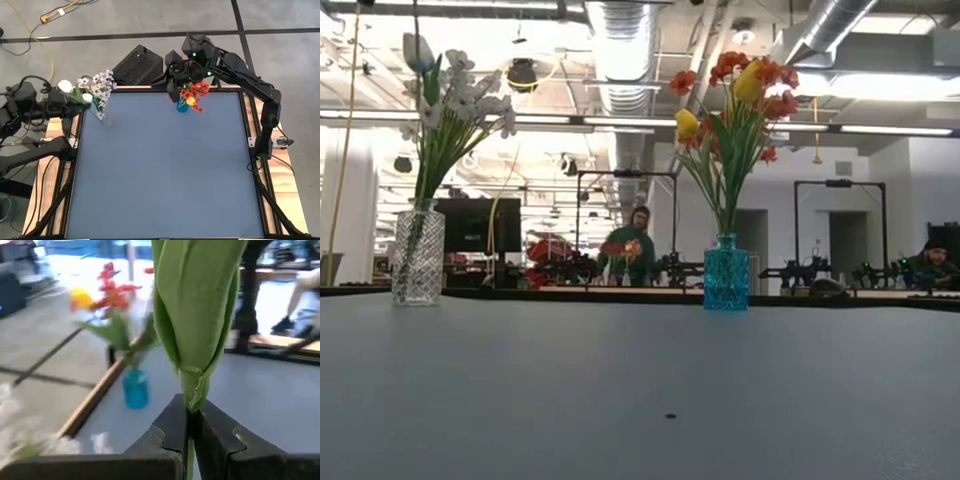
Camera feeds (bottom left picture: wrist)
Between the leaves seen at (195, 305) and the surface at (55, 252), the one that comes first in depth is the leaves seen at (195, 305).
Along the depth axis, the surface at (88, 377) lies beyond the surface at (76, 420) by 1.55 m.
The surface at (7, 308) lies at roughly 3.26 m from the camera.
